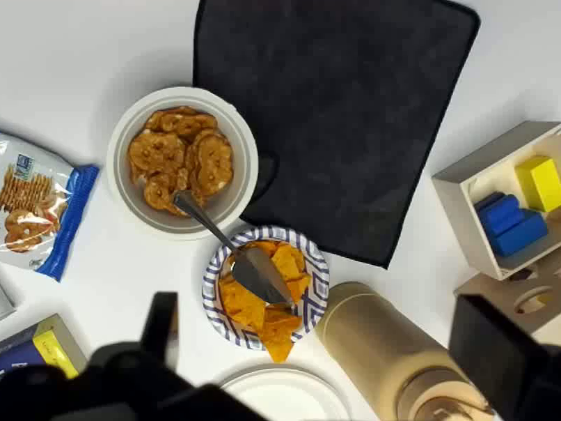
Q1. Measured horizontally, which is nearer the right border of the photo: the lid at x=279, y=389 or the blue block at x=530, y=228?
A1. the blue block

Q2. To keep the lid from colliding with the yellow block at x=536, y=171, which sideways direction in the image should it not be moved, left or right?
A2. right

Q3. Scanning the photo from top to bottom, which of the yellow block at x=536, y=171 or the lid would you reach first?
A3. the yellow block

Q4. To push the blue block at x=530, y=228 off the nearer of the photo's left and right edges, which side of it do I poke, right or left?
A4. left

